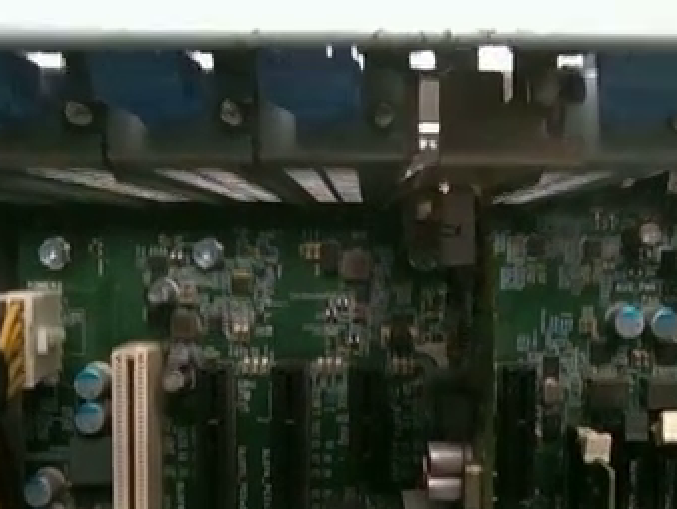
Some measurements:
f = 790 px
Who's closer to the camera, the spot at (343, 71) or the spot at (263, 177)?
A) the spot at (263, 177) B) the spot at (343, 71)
Answer: B
depth from camera for the spot at (117, 217)
A) 8.5 centimetres B) 22.1 centimetres C) 35.6 centimetres D) 13.7 centimetres
Answer: B
How far from the camera would you say the spot at (591, 481) is?
A) 19.8 centimetres B) 33.5 centimetres C) 11.7 centimetres
Answer: A
Can you measure the spot at (117, 217) to the spot at (595, 243)?
A) 6.3 centimetres B) 58.5 centimetres C) 27.8 centimetres D) 13.2 centimetres
Answer: D
How far does the camera sit from the spot at (639, 91)?
A) 9.7 centimetres B) 6.6 centimetres
Answer: A
I want to know how far the spot at (343, 71) is from the spot at (639, 91).
A) 3.7 centimetres B) 5.9 centimetres C) 9.4 centimetres D) 14.9 centimetres
Answer: A
